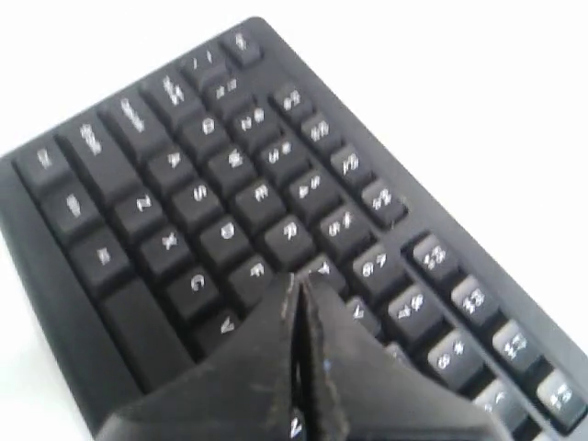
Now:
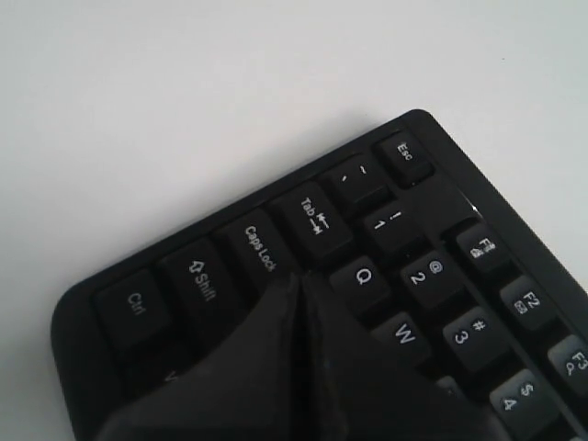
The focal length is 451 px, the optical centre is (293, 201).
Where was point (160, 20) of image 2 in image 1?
out of view
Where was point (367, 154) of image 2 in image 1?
[213, 44]
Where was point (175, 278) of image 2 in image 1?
[71, 140]
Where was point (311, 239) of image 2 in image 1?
[171, 105]
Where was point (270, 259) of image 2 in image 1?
[140, 121]
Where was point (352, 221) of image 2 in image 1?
[202, 92]
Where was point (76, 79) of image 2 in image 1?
out of view
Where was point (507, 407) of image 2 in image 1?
[302, 191]
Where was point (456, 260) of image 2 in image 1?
[275, 110]
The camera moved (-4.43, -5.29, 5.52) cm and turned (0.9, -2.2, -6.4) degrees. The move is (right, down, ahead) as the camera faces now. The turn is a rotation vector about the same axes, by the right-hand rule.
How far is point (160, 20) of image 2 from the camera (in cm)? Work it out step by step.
Match in image 1: out of view, so can't triangulate
Depth by eye ~ 19.5 cm
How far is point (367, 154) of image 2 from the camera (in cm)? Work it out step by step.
Match in image 1: (213, 44)
Lens distortion: small
With the camera's turn undone = (213, 44) rotated by (-0.9, 2.2, 6.4) degrees = (248, 46)
Shift in x = 248 - 367 = -119 px
Pixels from centre = 248 - 293 = -45 px
Depth = (focal length * move right - pixels from centre * move ahead) / shift = (451 * (-4.43) - (-45) * 5.52) / (-119) = (-1997.93 - (-248.4)) / (-119) = -1749.53 / (-119) = 14.7 cm
